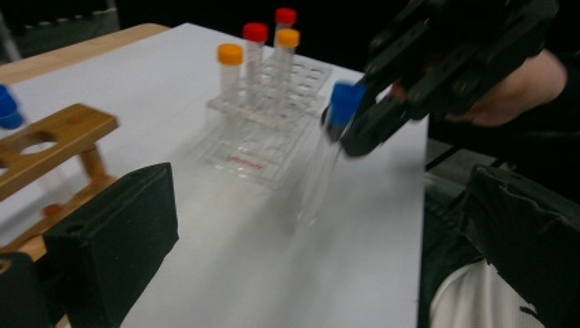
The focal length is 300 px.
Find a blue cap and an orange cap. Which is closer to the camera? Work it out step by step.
Blue cap: at (346, 94), depth ≈ 15.2 cm
Orange cap: at (230, 51), depth ≈ 23.5 cm
Comparison: 15.2 < 23.5
Answer: blue cap
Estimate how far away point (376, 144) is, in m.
0.171
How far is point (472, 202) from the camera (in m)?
0.084
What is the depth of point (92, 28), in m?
2.014
